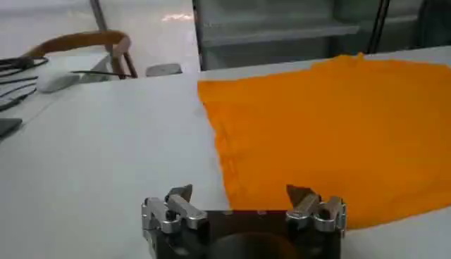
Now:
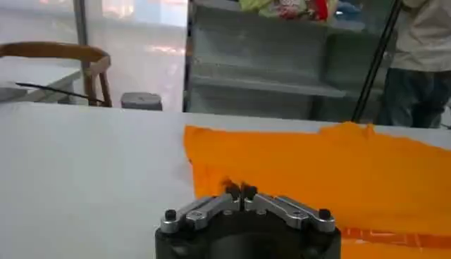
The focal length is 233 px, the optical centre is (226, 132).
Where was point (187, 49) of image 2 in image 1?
[195, 15]
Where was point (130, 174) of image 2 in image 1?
[163, 117]
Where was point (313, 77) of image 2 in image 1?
[325, 17]
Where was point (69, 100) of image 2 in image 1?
[105, 79]
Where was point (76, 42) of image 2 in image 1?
[96, 27]
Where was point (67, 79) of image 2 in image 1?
[101, 62]
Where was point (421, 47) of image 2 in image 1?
out of view
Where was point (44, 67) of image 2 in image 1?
[81, 56]
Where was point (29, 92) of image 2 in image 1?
[80, 77]
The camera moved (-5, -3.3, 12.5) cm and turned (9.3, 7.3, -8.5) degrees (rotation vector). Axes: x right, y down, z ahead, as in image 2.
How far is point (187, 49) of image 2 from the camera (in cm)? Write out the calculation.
In image 1: (195, 15)
Lens distortion: small
Without the rotation = (195, 15) rotated by (-9.3, -7.3, 8.5) degrees = (182, 52)
Disparity in x = 182 - 187 = -5 px, too small to triangulate
Estimated depth ~ 103.0 cm
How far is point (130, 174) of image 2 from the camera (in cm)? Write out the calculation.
In image 1: (163, 117)
Lens distortion: small
Without the rotation = (163, 117) rotated by (-9.3, -7.3, 8.5) degrees = (130, 143)
Disparity in y = 143 - 174 = -31 px
Pixels from centre = 143 - 132 = 11 px
Depth = (focal length * move down - pixels from centre * move ahead) / disparity = (233 * (-3.3) - 11 * 12.5) / (-31) = (-768.9 - 137.5) / (-31) = -906.4 / (-31) = 29.2 cm
